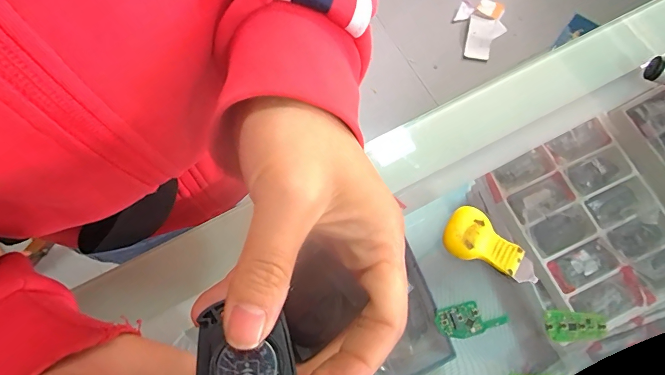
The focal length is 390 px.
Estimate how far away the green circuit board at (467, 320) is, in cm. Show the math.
Edges: (442, 334), (506, 315)
Real size ≈ 4.7 cm
Apparent size = √((506 - 442)² + (334 - 315)²) = 67 px
Depth = focal length × real size / apparent size = 390 × 4.7 / 67 = 27.4 cm
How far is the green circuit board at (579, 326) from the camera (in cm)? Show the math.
Edges: (544, 325), (606, 325)
Real size ≈ 4.3 cm
Apparent size = 606 - 544 = 62 px
Depth = focal length × real size / apparent size = 390 × 4.3 / 62 = 27.0 cm
